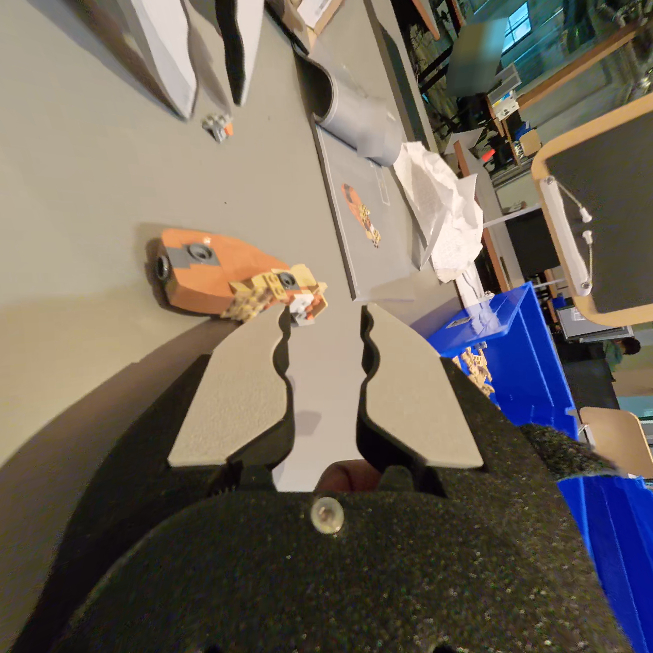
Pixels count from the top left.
- So how far is the point at [186, 32] from the point at [101, 101]?
Options: 9.0 centimetres | 5.7 centimetres
- 5.7 centimetres
- Which would the camera see as farther away: the point at [186, 32] or the point at [159, 111]?
Options: the point at [159, 111] | the point at [186, 32]
- the point at [159, 111]
- Can you measure the point at [159, 111] to the point at [134, 456]?
Options: 11.6 centimetres | 19.6 centimetres | 6.9 centimetres
- 19.6 centimetres
- Which of these two is further from the camera: the point at [525, 302], the point at [95, 249]?
Options: the point at [95, 249] | the point at [525, 302]
- the point at [525, 302]
- From the camera, how far is the point at [101, 101]?
Options: 14.2 centimetres | 4.0 centimetres | 7.6 centimetres
- 14.2 centimetres
- Quick one: how much further out is the point at [4, 34] than the point at [134, 456]?
Options: 11.0 centimetres | 3.1 centimetres | 5.8 centimetres | 1.6 centimetres
- 5.8 centimetres
